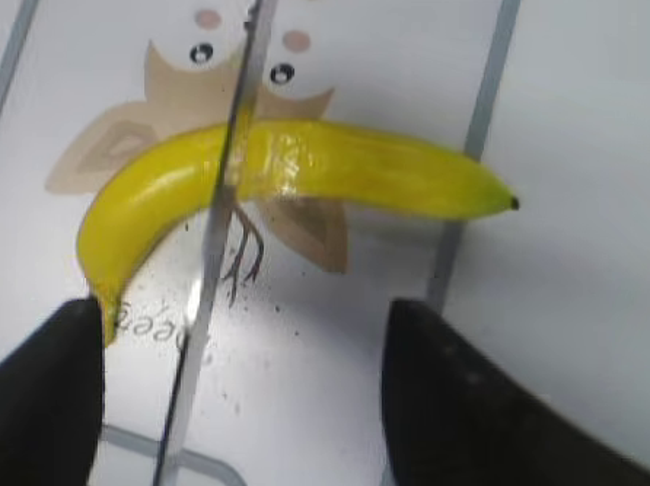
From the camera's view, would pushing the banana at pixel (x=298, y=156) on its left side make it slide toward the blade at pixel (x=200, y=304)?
No.
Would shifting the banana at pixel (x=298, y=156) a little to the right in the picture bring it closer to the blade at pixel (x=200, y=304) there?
No.
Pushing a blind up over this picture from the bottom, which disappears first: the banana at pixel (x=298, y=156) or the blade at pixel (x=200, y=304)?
The blade.
